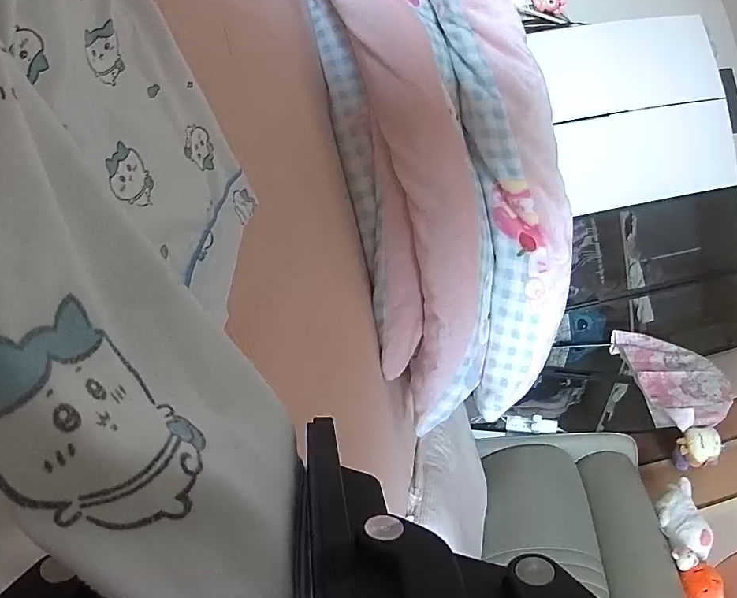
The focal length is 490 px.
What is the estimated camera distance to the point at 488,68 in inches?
25.74

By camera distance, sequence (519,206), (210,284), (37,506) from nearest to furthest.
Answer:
(37,506), (210,284), (519,206)

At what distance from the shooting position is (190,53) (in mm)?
315

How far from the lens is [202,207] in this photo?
297mm

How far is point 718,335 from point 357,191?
87.69 inches

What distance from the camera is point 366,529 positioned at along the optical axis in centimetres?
7.9

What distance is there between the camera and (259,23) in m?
0.48

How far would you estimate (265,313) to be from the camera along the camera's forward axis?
367 millimetres

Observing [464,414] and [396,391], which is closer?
[396,391]

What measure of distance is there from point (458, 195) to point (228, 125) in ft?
1.19

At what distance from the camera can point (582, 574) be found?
2.994 ft

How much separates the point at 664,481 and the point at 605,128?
1352mm

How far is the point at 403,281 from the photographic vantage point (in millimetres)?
694

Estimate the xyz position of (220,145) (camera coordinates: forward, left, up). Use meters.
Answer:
(0.337, 0.109, 0.116)

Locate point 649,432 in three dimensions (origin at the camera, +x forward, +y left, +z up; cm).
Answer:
(151.2, -104.6, -47.4)

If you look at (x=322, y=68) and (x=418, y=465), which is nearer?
(x=322, y=68)

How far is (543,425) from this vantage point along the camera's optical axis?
148.7cm

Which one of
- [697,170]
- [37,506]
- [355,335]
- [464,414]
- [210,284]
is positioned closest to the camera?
[37,506]

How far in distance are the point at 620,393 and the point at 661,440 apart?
0.72 meters

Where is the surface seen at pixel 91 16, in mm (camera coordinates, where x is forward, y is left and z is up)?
(189, 139, 150)

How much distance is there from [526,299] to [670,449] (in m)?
1.24

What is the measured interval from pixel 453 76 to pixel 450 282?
1.040 ft
